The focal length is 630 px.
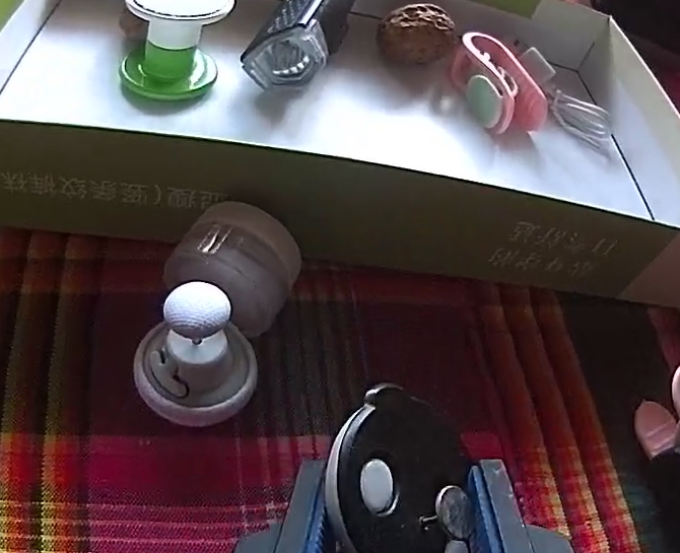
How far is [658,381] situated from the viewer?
0.172m

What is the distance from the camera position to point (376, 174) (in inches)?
5.50

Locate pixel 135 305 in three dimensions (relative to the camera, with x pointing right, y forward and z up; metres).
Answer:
(-0.049, 0.145, -0.007)

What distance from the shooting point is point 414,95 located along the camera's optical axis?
0.227 m

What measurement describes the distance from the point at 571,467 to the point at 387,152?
0.372 feet

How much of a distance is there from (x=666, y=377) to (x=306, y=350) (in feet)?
0.369

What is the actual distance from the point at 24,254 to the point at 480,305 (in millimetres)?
123

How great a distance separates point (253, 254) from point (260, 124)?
7.8cm

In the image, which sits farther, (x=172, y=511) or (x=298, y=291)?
(x=298, y=291)

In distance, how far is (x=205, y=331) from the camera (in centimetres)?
11.3

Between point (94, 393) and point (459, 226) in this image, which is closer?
point (94, 393)

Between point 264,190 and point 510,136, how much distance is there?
0.403 ft

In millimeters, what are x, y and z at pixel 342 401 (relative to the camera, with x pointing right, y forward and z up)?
(0, 143, -29)

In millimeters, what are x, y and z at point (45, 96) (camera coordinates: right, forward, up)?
(-95, 179, 58)

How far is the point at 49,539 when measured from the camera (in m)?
0.107

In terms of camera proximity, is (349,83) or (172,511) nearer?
(172,511)

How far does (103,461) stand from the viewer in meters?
0.120

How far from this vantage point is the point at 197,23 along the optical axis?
17.0 centimetres

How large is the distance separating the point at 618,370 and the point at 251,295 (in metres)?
0.112

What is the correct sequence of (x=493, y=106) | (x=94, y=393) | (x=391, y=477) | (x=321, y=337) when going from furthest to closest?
(x=493, y=106) → (x=321, y=337) → (x=94, y=393) → (x=391, y=477)

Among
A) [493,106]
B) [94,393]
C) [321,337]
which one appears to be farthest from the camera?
[493,106]

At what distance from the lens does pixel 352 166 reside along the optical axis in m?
0.138

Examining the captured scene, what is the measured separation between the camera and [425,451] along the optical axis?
114 mm
